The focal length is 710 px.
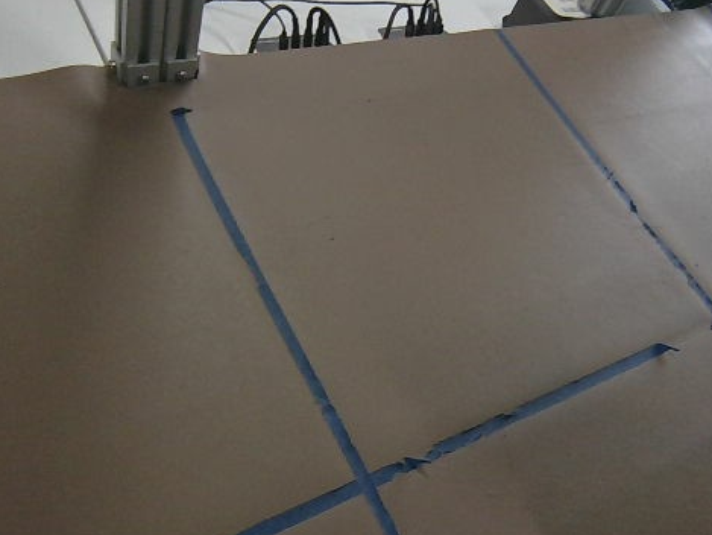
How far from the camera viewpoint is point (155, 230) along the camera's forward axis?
524 mm

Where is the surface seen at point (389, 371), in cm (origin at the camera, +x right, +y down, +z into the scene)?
(2.4, 7.6, 51.6)

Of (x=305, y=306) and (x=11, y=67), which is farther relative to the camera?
(x=11, y=67)

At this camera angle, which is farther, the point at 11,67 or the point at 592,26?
the point at 592,26

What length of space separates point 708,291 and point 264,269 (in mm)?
427

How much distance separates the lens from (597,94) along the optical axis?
0.797 metres

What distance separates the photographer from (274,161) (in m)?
0.597

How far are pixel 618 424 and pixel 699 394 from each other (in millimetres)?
96

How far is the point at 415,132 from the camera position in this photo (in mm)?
670

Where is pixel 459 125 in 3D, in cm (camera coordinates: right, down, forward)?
(10.1, -13.9, 69.6)

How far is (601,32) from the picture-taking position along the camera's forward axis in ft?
2.875

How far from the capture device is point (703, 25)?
0.972 m

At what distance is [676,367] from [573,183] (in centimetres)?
20.2

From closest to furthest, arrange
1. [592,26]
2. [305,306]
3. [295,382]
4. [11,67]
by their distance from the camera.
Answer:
[295,382], [305,306], [11,67], [592,26]

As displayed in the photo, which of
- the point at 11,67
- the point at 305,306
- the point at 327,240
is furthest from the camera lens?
the point at 11,67

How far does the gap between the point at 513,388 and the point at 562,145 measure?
0.301 m

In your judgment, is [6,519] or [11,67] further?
[11,67]

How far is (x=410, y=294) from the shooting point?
0.562 m

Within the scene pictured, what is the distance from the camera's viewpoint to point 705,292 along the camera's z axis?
26.30 inches

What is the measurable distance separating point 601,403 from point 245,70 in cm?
42.2

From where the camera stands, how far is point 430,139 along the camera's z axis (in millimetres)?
672

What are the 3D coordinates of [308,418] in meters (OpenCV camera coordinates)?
(-0.032, 0.102, 0.476)

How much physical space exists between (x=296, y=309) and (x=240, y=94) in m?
0.220
